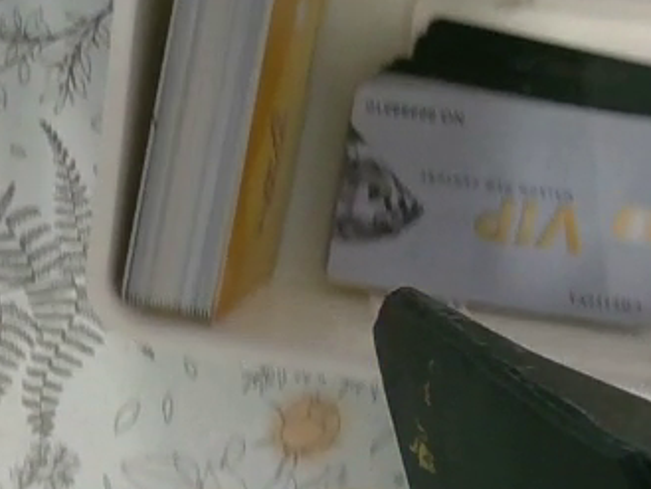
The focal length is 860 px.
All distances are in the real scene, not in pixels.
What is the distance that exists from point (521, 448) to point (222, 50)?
0.379ft

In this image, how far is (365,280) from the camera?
24.3 cm

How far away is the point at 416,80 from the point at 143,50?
7.8 centimetres

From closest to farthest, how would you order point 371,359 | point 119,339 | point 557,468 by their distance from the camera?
point 557,468 < point 371,359 < point 119,339

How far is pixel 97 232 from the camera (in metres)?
0.193

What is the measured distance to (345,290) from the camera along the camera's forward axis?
0.249m

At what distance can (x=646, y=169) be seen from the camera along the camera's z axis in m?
0.238

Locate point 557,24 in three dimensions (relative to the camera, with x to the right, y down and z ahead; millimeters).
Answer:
(60, -59, 244)

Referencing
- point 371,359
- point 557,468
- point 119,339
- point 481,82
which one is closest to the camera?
point 557,468

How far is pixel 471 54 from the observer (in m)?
0.237

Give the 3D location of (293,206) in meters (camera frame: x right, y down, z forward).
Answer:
(-0.010, -0.011, 0.247)

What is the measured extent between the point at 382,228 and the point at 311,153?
0.029 metres

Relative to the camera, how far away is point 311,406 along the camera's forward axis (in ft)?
0.871

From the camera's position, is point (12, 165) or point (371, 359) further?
point (12, 165)

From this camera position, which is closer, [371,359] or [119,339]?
[371,359]

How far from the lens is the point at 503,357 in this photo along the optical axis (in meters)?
0.114

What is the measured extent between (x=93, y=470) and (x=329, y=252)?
0.105m

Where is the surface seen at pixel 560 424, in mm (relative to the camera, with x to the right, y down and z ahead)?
(23, 18, 93)

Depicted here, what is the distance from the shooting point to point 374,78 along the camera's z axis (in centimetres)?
23.3

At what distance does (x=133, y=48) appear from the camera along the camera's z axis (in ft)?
0.603

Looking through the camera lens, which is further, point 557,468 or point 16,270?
point 16,270

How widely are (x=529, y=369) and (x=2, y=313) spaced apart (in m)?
0.190

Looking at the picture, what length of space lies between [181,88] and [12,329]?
11.3 centimetres
